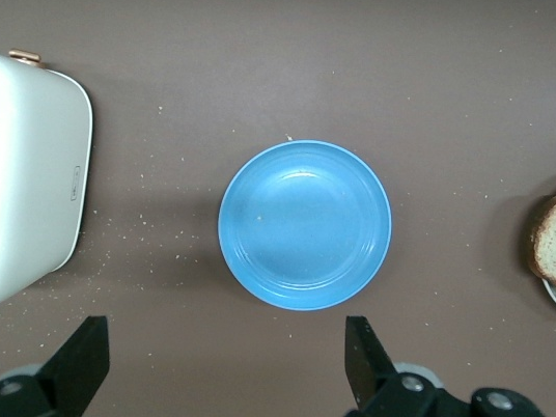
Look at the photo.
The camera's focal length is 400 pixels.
Prompt: Quick one: in the image, is the toaster down or up from the blue plate seen at (304, 222)?
Response: Up

Prompt: quick one: does the toaster move right or left to get to the bread slice?
Response: Right

Prompt: Direction check: does moving the toaster to the blue plate seen at (304, 222) mean going left or right in the image?
Response: Right

Prompt: With respect to the picture, does the toaster head down or up to reach the bread slice?
Response: Down

Prompt: Does the blue plate seen at (304, 222) span less than 40 centimeters in width? Answer yes or no.
Response: Yes

